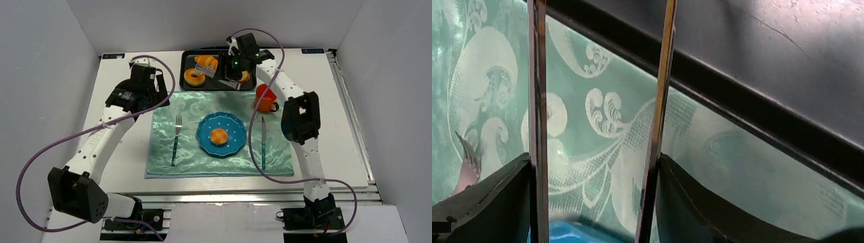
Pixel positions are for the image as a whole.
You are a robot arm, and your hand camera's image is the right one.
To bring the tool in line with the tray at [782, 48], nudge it right.
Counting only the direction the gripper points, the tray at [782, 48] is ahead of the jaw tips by 8 cm.
